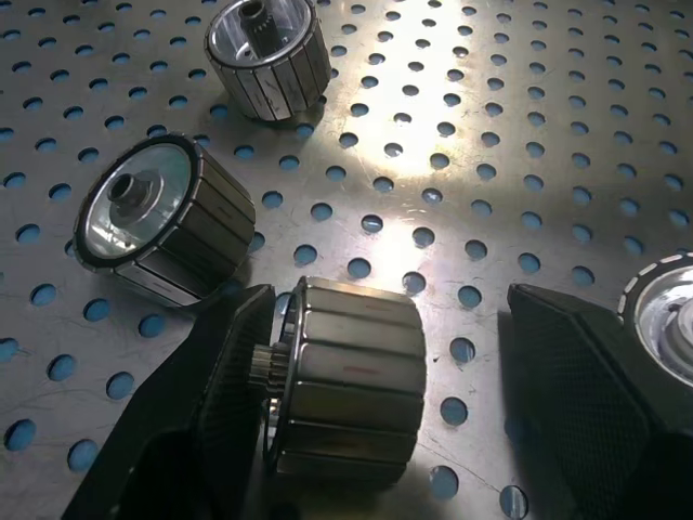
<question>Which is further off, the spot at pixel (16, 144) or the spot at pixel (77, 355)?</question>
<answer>spot at pixel (16, 144)</answer>
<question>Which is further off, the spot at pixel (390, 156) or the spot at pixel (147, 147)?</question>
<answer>spot at pixel (390, 156)</answer>
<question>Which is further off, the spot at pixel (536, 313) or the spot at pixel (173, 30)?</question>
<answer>spot at pixel (173, 30)</answer>
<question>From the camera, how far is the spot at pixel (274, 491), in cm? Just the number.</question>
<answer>8.7</answer>
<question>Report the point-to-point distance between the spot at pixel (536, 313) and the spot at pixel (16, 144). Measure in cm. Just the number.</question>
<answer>16.3</answer>
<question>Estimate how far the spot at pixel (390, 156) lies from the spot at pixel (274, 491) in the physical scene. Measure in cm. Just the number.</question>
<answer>9.8</answer>
